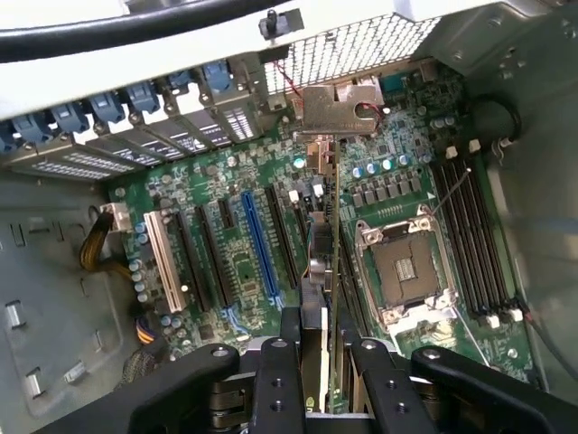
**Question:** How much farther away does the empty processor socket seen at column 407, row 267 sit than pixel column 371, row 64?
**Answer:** roughly 5.0 cm

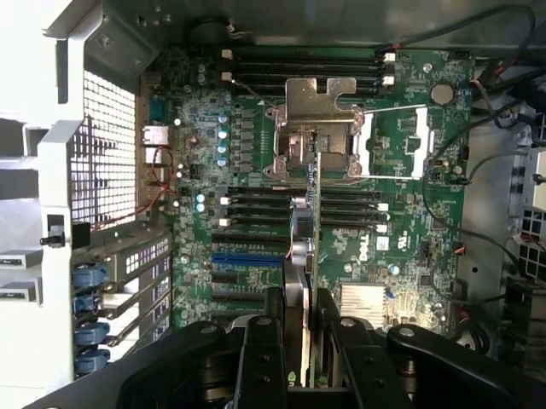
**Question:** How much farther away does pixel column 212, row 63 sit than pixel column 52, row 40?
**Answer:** roughly 12.7 cm

